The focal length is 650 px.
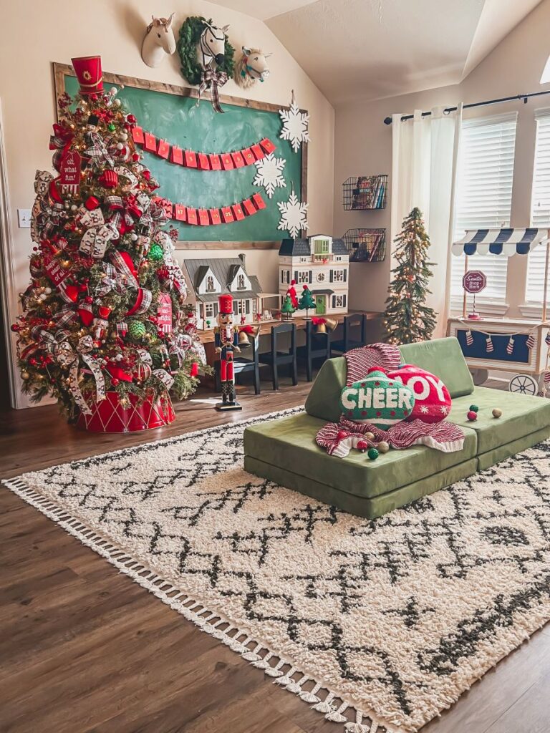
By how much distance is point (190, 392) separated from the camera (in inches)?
189

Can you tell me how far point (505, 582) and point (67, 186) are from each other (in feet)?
10.7

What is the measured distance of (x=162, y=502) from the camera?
318cm

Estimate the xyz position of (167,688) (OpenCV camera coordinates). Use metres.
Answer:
(-0.31, 0.94, 1.90)

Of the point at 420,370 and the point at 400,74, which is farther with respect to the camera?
the point at 400,74

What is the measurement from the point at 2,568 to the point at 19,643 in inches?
22.0

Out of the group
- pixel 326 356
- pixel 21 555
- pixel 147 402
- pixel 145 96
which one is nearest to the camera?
pixel 21 555

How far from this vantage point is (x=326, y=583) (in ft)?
7.95

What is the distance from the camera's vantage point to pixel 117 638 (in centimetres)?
214

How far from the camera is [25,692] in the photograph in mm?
1895

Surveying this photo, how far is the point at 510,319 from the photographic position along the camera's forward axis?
5.69 meters

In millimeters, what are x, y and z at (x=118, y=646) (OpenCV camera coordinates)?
(-504, 902, 2100)

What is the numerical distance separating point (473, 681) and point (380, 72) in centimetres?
568

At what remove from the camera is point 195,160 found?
5.66 m

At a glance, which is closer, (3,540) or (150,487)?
(3,540)

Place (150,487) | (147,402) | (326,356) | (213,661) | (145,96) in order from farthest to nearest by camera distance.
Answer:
(326,356) > (145,96) > (147,402) > (150,487) > (213,661)

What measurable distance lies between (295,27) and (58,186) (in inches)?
124

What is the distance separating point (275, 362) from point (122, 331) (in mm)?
1757

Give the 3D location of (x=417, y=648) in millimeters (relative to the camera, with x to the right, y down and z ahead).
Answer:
(441, 876, 2023)

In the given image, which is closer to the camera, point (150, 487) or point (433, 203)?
point (150, 487)

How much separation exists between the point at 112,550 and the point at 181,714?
3.41 ft

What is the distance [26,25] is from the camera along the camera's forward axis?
14.9 ft

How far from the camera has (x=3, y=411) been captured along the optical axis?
4.92 m
